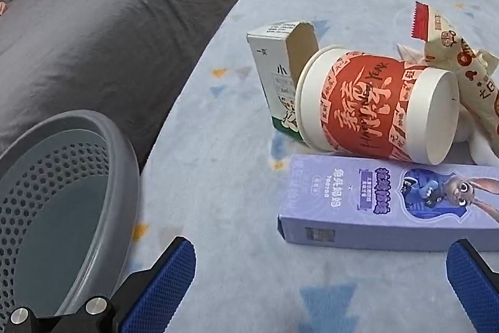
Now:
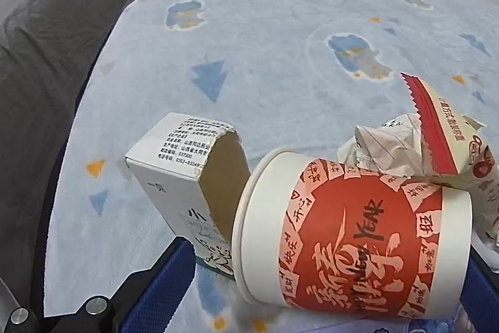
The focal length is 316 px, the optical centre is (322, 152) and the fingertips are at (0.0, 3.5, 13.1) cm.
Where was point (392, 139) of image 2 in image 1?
[419, 53]
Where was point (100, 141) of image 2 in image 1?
[226, 58]
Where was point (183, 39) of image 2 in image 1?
[299, 4]
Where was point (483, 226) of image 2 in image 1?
[486, 128]
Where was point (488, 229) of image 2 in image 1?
[493, 134]
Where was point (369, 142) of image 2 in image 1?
[404, 54]
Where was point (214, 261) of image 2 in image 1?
[288, 120]
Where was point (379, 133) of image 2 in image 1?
[412, 49]
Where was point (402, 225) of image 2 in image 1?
[395, 73]
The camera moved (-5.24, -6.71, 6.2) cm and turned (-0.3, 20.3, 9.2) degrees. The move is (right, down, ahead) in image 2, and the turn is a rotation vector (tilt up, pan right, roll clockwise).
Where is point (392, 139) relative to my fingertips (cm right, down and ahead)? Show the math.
In image 1: (419, 53)
Lens distortion: small
With the camera's turn undone = (419, 53) rotated by (0.3, -20.3, -9.2) degrees = (288, 50)
Shift in x = 288 − 392 = -104 px
Pixels from centre = 288 − 322 = -34 px
Depth = (focal length × move right − pixels from centre × move ahead) ÷ shift = (316 × (-5.24) − (-34) × 6.2) ÷ (-104) = (-1655.84 − (-210.8)) ÷ (-104) = -1445.04 ÷ (-104) = 13.9 cm
Right of the camera = (x − centre x) × depth ÷ focal length = (392 − 322) × 13.9 ÷ 316 = 3.1 cm
Down from the camera = (y − centre y) × depth ÷ focal length = (139 − 152) × 13.9 ÷ 316 = -0.6 cm
From the fingertips = (right, down, depth) − fingertips = (3.1, -0.6, 13.9) − (0.0, 3.5, 13.1) = (3.1, -4.1, 0.8) cm
Would the fingertips close on that exact spot? no
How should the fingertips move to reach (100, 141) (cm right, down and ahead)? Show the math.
In image 1: (226, 58)
Lens distortion: too large to triangulate
Depth ≈ 19.4 cm
Right of the camera ≈ -16.6 cm
Down from the camera ≈ -0.9 cm
From the fingertips = (right, down, depth) − fingertips = (-16.6, -0.9, 19.4) − (0.0, 3.5, 13.1) = (-16.6, -4.4, 6.3) cm
Would the fingertips close on that exact spot? no
